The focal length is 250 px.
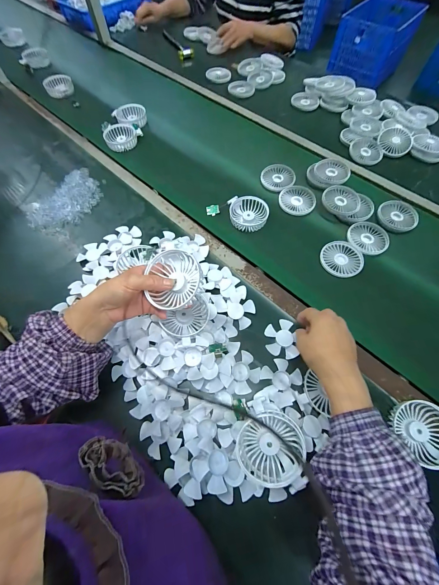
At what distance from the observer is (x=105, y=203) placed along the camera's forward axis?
24.35 inches

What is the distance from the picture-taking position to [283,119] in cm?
79.4

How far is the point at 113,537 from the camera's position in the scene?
18.6 centimetres

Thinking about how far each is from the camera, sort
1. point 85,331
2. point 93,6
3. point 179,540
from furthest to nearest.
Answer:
point 93,6 → point 85,331 → point 179,540

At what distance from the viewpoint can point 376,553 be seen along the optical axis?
8.05 inches

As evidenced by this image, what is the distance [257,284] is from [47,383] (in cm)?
38.7

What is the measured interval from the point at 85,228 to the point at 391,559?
27.64 inches

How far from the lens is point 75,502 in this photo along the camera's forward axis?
19.0 cm

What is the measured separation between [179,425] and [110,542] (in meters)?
0.212

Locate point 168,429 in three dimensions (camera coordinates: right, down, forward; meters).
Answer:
(-0.080, 0.217, 0.390)

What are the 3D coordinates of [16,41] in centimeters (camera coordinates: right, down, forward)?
(-94.0, -116.2, 114.5)

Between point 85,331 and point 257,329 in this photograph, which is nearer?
point 85,331

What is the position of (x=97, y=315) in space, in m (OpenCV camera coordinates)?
(-0.172, 0.033, 0.350)

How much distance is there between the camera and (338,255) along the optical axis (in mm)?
547

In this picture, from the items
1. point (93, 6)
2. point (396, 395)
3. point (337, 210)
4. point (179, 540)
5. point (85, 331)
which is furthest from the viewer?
point (93, 6)

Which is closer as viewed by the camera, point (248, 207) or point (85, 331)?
point (85, 331)

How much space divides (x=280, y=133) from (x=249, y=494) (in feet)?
2.928

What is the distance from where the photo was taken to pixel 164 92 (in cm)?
92.6

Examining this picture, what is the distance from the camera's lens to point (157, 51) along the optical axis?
3.485ft

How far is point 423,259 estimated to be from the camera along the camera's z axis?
1.816ft

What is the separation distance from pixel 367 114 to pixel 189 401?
3.185ft

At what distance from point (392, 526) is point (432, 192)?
749 mm

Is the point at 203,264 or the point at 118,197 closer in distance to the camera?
the point at 203,264
